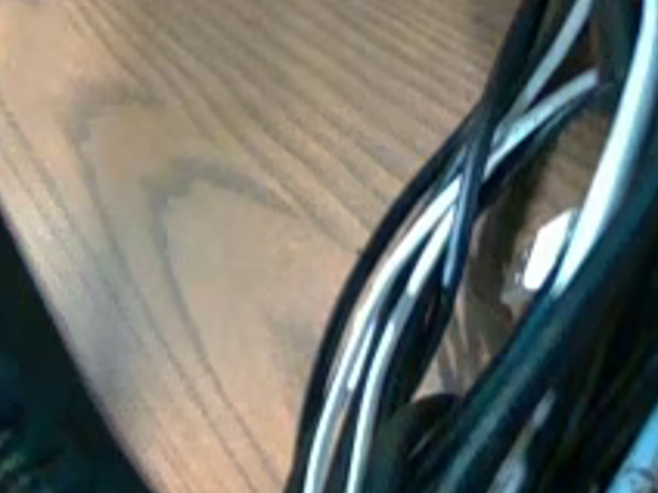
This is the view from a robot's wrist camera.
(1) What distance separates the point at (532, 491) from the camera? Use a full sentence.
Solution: The estimated depth of the point at (532, 491) from the camera is 11.9 centimetres.
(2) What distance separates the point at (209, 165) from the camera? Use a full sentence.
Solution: The estimated depth of the point at (209, 165) from the camera is 34.2 centimetres.
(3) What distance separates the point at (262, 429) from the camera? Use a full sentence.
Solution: The estimated depth of the point at (262, 429) from the camera is 31.0 centimetres.
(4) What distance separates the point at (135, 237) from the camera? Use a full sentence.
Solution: The estimated depth of the point at (135, 237) from the camera is 39.5 centimetres.
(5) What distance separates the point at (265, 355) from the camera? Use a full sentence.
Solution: The estimated depth of the point at (265, 355) from the camera is 30.8 centimetres.
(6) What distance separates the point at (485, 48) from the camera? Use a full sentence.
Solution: The estimated depth of the point at (485, 48) from the camera is 22.4 centimetres.
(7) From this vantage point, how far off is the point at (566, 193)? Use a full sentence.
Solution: The camera depth at the point at (566, 193) is 20.2 centimetres.
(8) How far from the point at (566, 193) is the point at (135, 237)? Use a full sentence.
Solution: The segment joining the point at (135, 237) and the point at (566, 193) has a length of 22.8 centimetres.
